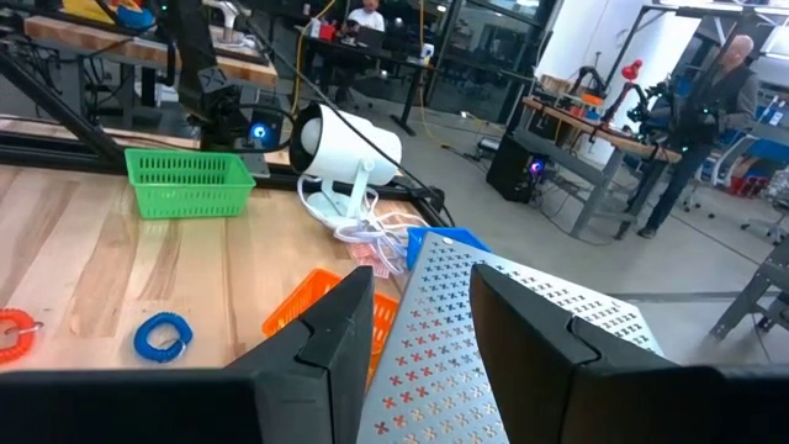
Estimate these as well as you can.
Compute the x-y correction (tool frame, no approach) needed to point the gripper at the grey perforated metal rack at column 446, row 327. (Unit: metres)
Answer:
0.030 to the right / 0.123 down
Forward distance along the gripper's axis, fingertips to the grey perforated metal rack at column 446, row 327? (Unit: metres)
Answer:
0.155
